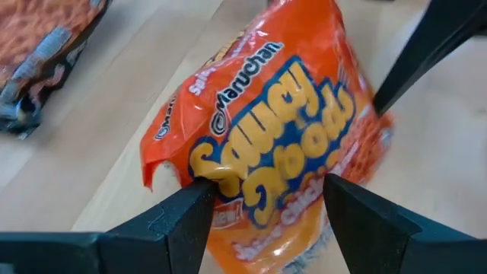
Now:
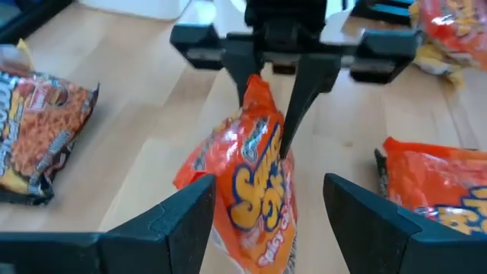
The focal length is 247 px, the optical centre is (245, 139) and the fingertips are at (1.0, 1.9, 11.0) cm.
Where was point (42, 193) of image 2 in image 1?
[22, 117]
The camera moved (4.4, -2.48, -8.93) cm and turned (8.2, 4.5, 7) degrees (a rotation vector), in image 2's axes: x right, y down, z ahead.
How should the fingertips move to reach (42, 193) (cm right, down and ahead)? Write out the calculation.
Same point in image 1: (22, 117)
Lens distortion: small
Without the rotation = (22, 117) rotated by (-8.2, -4.5, -7) degrees = (-16, 183)
Parallax in x = -16 − 42 = -58 px
Pixels from centre = -16 − 245 = -261 px
Depth = (focal length × move right − pixels from centre × move ahead) / parallax = (247 × 4.4 − (-261) × (-8.93)) / (-58) = (1086.8 − 2330.73) / (-58) = -1243.93 / (-58) = 21.4 cm
Right of the camera ≈ -17.9 cm
Down from the camera ≈ 4.8 cm
Offset = (right, down, depth) − fingertips = (-17.9, 4.8, 21.4) − (1.0, 1.9, 11.0) = (-18.9, 2.9, 10.4) cm
Would the fingertips close on that exact spot? no
